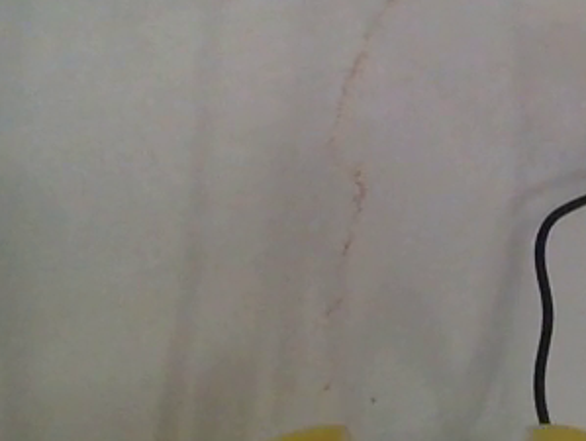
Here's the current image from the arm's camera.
From the lens, the spot at 465,440 is about 0.131 metres away.
The distance from the camera to the spot at 559,146 is 0.141 metres.
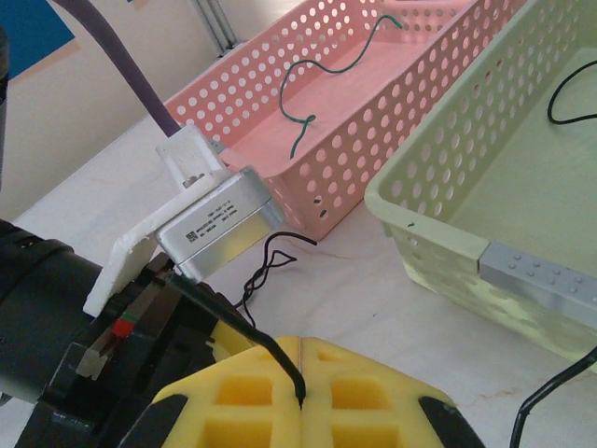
From the lens, the spot at 532,213 is about 0.230 metres away.
The distance from the camera to the spot at 37,395 is 0.129 metres.
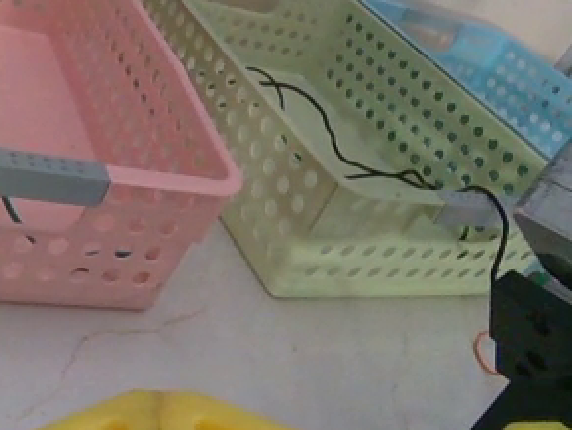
From the lens, the blue basket at pixel 525,84 is about 0.766 metres away.
The distance from the camera to the spot at 101,16 is 0.459 metres.
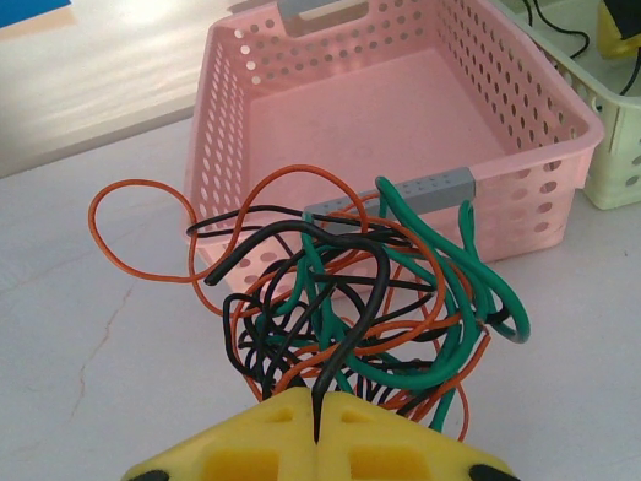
From the lens, the spot at 315,464 is about 0.065 metres away.
The distance from the camera to the spot at 603,161 is 0.264 metres.
